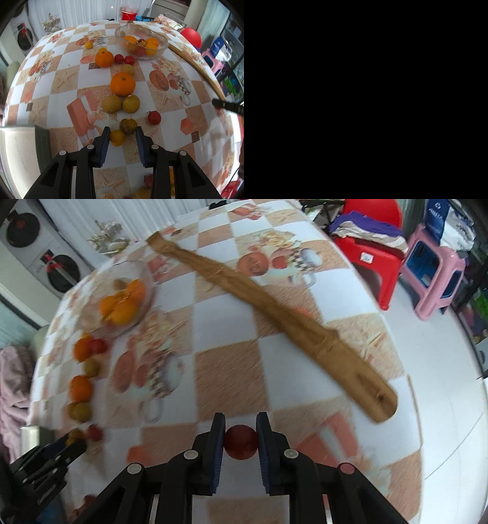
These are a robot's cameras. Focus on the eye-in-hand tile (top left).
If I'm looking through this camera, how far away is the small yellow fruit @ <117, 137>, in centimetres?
11.0 centimetres
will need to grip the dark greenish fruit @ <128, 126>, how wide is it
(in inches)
0.9 inches
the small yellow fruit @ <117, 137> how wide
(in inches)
0.8 inches
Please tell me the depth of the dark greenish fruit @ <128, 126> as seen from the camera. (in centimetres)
11.4 centimetres
